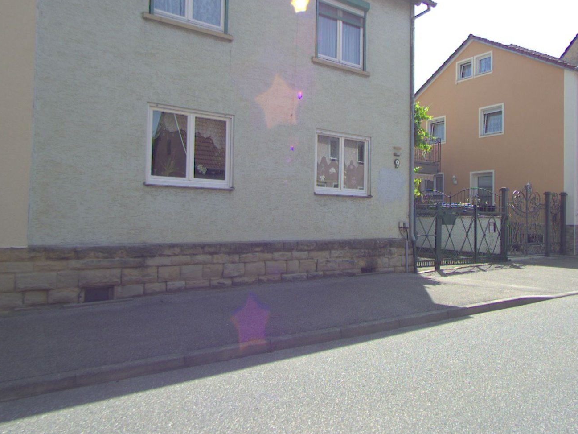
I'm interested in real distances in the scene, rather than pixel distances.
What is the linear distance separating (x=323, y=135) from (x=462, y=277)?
436 cm

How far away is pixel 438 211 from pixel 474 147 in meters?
8.17

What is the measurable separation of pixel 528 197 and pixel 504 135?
2526 millimetres

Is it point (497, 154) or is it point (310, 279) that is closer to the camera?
point (310, 279)

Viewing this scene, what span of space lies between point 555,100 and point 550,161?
2080mm

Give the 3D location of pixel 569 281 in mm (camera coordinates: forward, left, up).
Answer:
(9397, -5919, -1307)

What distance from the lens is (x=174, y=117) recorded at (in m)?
7.81

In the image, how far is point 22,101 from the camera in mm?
6159

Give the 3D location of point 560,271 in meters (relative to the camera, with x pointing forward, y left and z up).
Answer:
(10.87, -6.64, -1.28)

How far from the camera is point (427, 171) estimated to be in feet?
60.9

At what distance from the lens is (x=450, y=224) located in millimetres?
14322

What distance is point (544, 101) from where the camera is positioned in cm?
1588

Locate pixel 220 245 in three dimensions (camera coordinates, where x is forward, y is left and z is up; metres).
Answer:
(7.90, 1.24, -0.49)

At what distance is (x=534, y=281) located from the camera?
952 cm

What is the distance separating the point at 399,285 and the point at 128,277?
492 centimetres

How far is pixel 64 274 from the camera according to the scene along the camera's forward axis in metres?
6.44

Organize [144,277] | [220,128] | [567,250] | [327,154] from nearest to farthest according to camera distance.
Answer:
[144,277] → [220,128] → [327,154] → [567,250]

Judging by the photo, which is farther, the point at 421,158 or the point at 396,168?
the point at 421,158

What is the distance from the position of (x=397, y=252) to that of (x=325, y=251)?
2278mm

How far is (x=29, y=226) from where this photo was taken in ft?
20.5

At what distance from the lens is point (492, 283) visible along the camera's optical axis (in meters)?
9.18

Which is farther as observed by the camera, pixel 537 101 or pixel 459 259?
pixel 537 101

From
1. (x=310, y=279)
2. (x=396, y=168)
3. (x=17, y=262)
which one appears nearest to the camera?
(x=17, y=262)
